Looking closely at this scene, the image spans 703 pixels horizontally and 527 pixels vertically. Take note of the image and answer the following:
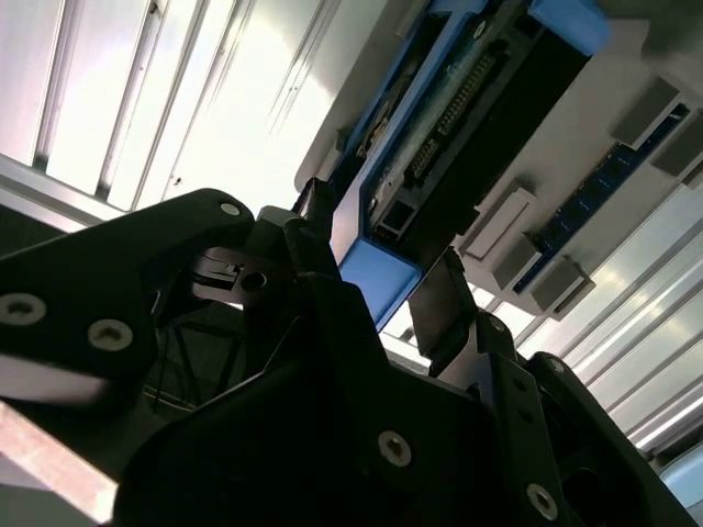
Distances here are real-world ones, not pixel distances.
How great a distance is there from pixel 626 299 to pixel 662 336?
5.3 cm

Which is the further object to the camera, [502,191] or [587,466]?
[502,191]

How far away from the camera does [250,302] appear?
0.344ft

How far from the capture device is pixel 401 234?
12.3cm

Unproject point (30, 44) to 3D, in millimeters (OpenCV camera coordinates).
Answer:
(-178, -121, 240)

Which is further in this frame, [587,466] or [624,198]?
[624,198]

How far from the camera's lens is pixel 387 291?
0.410 feet

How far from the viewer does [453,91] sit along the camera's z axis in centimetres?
10.9

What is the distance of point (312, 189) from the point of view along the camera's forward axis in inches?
5.59

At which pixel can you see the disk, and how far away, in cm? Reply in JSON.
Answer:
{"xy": [461, 121], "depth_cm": 10.8}

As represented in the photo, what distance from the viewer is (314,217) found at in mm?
126

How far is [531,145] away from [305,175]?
136 millimetres

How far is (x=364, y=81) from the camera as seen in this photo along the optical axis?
0.802 ft

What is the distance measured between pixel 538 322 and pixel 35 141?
1.207ft

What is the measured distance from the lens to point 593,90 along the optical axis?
0.790ft

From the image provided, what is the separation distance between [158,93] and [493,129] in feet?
0.716

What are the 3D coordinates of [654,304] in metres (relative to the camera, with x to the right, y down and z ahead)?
(0.229, 0.032, 0.324)

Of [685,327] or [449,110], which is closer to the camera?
[449,110]
